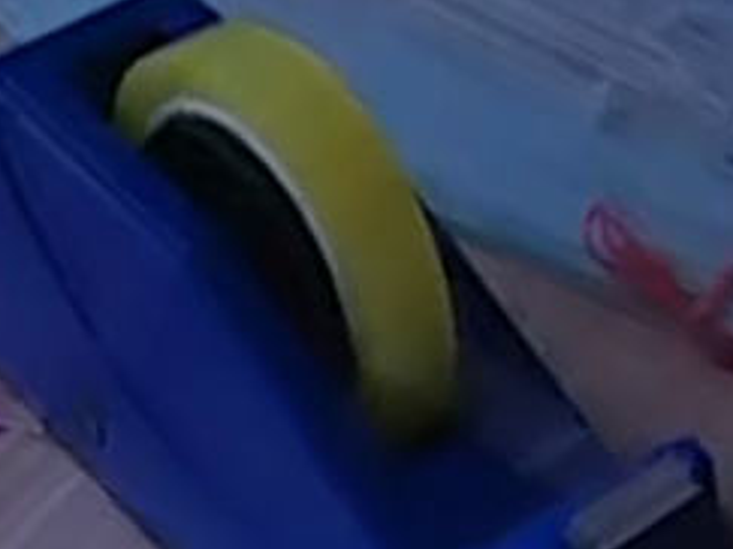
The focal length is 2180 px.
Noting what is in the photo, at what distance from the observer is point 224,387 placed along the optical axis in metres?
0.48

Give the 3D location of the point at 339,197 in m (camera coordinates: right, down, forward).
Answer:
(-0.006, -0.016, 0.460)

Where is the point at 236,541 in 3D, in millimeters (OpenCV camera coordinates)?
(-29, 60, 491)

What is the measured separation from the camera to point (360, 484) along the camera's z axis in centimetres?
45.2

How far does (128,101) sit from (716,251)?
0.19 metres

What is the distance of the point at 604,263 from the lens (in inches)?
23.85

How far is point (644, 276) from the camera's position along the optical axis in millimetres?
607

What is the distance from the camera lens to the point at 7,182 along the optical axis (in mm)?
511

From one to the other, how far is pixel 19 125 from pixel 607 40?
0.24m

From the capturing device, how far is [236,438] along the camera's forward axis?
47.7 centimetres

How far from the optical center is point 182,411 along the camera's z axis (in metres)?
0.49

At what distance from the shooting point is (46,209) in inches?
19.82

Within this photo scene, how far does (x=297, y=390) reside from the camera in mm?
463

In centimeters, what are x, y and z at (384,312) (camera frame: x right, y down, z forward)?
(0.4, 0.8, 46.2)
